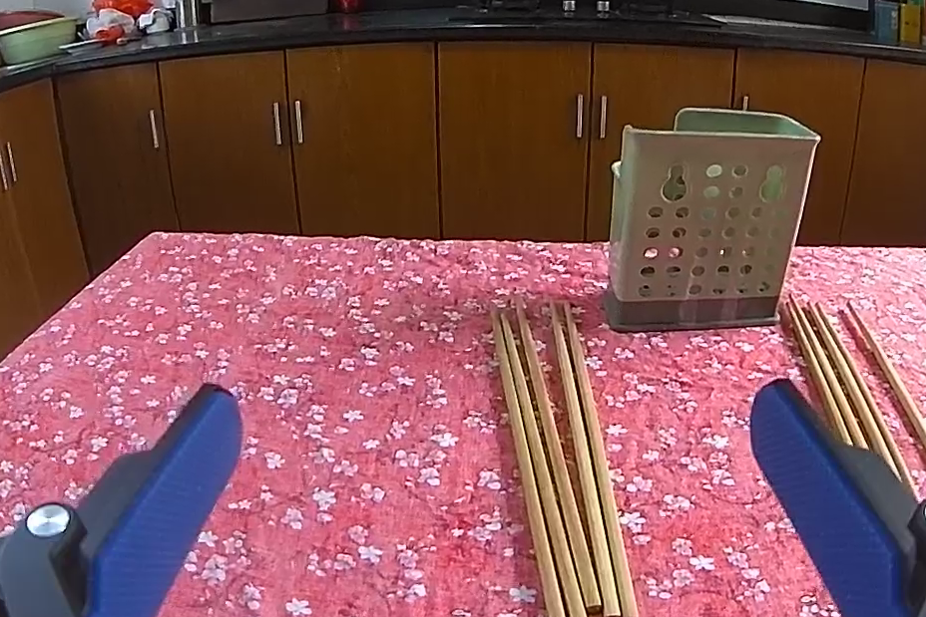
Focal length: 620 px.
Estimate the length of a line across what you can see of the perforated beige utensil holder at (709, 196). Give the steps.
True size ≈ 15.6 cm
Opposite edges: (705, 327), (718, 110)
Size in pixels = √((718 - 705)² + (327 - 110)²) = 217 px
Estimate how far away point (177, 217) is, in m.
1.587
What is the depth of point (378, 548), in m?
0.242
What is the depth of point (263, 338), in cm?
40.1
